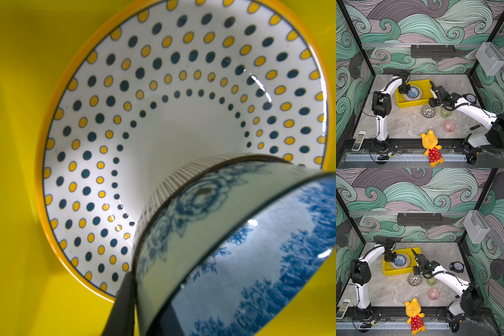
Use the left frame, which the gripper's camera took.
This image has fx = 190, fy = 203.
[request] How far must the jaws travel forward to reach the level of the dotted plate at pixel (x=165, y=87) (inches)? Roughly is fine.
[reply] 3 in.
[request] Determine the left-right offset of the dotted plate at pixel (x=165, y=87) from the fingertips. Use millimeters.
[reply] 18 mm right.
